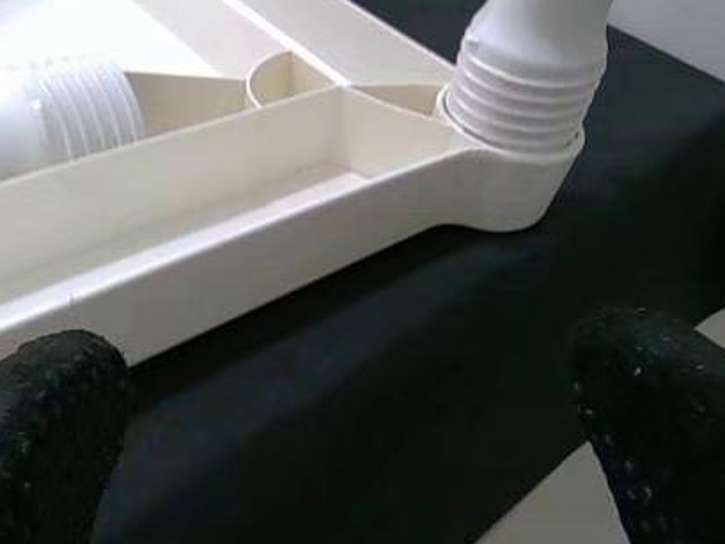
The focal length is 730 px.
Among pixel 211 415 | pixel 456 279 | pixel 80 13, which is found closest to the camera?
pixel 211 415

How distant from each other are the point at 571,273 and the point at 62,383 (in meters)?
0.210

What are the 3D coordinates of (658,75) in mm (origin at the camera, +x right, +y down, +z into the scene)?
(143, -95, 360)

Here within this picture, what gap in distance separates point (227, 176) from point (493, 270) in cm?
9.0

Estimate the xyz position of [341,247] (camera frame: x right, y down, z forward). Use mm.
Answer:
(-6, -7, 200)

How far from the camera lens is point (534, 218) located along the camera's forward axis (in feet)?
0.797

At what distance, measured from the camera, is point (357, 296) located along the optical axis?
21.1 cm

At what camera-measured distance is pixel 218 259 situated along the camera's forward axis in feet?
0.550

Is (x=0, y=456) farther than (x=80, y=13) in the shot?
No

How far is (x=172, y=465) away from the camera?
0.162 meters

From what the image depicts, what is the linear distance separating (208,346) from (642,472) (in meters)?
0.124

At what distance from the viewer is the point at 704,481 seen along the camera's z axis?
0.248 ft

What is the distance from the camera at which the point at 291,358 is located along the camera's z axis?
19.2 centimetres

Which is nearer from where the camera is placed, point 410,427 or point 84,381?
point 84,381

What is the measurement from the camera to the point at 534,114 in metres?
0.211

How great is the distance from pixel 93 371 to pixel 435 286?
0.150 m

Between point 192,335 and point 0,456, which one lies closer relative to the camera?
point 0,456

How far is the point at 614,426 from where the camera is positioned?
0.295ft

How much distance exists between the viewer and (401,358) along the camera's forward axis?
208mm

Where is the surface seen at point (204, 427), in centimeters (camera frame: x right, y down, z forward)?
(-3.8, 3.8, 17.0)

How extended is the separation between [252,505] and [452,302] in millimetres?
90

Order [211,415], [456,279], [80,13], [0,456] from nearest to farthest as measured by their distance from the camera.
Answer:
[0,456]
[211,415]
[456,279]
[80,13]

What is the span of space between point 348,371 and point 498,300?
0.063 meters
